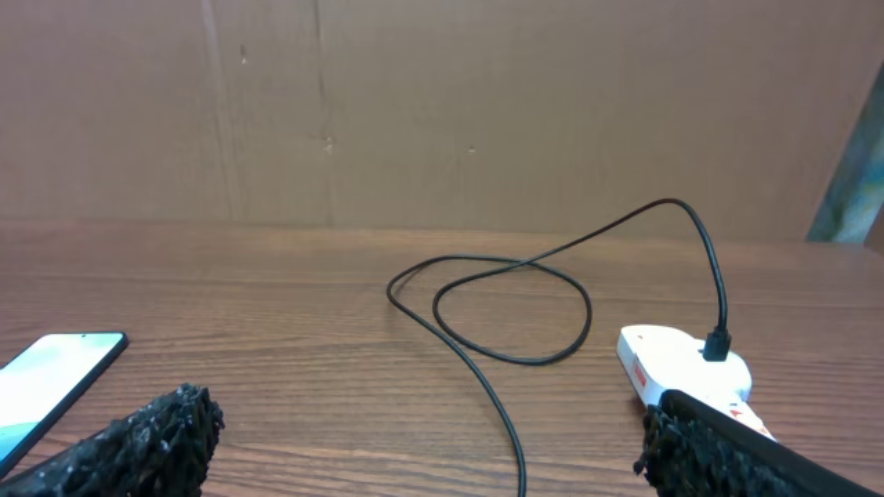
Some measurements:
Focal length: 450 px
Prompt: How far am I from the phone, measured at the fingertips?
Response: around 40.6 cm

